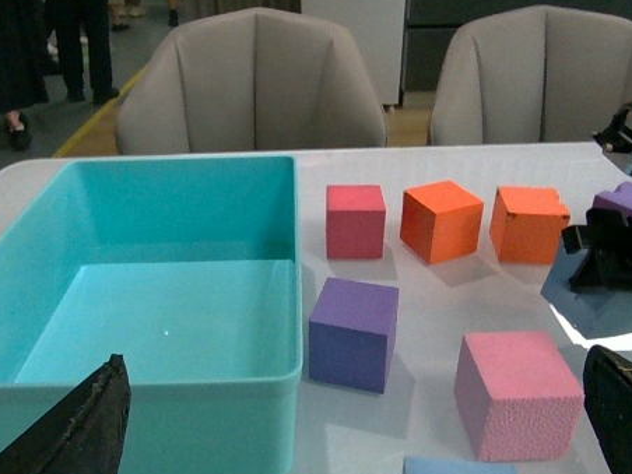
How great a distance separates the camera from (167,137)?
39.76 inches

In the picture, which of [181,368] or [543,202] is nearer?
[181,368]

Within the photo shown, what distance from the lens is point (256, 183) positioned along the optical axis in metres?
0.582

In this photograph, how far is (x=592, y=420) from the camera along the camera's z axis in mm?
100

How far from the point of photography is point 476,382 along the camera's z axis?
372 mm

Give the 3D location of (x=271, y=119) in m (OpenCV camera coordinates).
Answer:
(-0.085, -0.224, 1.059)

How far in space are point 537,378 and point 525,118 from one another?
80.8 cm

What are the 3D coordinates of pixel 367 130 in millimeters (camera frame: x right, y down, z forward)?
(86, -181, 955)

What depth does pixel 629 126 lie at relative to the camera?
0.357m

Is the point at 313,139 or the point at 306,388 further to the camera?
the point at 313,139

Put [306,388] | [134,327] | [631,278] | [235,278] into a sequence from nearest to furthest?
[631,278] < [306,388] < [134,327] < [235,278]

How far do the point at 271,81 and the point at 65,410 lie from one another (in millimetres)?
1014

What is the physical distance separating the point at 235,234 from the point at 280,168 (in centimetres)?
9.2

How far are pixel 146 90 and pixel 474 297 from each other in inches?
27.94

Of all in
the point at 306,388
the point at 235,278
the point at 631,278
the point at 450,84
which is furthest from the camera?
the point at 450,84

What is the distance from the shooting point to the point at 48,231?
0.505 m

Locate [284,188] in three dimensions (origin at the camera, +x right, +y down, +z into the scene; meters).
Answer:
(-0.033, -0.051, 0.586)

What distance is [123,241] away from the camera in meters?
0.611

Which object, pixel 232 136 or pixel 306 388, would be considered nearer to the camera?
pixel 306 388

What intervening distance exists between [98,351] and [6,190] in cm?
41.3

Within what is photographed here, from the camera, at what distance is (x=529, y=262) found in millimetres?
584

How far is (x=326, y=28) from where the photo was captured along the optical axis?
1.020 m

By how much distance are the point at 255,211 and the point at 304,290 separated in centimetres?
10.6
